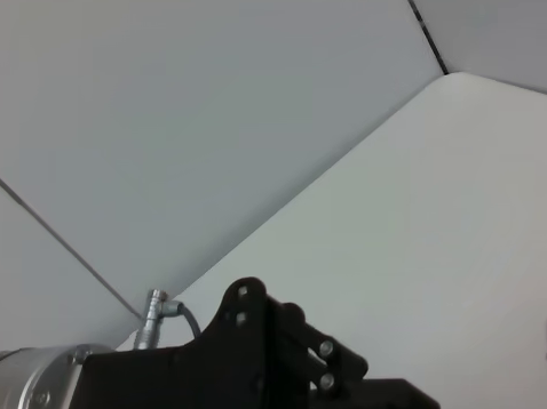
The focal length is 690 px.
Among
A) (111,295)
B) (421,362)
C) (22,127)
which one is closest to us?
(421,362)

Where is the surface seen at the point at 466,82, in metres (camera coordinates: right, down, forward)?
(0.186, -0.118, 0.681)

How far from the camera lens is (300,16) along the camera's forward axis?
65.8 centimetres

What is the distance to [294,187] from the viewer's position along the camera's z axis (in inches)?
28.30

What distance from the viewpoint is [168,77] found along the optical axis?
0.626m

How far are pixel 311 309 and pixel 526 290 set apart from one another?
0.543 feet

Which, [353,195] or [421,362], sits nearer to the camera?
[421,362]

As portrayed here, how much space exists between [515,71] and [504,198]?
0.510 feet

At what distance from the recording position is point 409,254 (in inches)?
21.36

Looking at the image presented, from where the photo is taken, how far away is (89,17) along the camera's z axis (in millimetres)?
582

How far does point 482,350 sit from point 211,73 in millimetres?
347

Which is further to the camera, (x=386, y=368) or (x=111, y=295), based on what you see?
(x=111, y=295)

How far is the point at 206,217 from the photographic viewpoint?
69.1cm

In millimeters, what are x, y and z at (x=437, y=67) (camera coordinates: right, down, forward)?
(172, -144, 738)

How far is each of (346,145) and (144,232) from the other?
227 mm

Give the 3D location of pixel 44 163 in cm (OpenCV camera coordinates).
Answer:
(-20.3, -3.6, 60.8)

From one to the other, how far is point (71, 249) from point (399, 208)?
0.305m

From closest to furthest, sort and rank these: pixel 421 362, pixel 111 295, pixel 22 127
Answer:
pixel 421 362, pixel 22 127, pixel 111 295

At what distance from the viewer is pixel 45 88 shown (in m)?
0.586

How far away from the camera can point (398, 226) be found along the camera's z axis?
57.3 centimetres

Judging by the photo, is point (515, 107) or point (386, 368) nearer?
point (386, 368)

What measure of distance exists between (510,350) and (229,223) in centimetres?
33.7

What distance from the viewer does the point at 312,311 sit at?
0.551 m
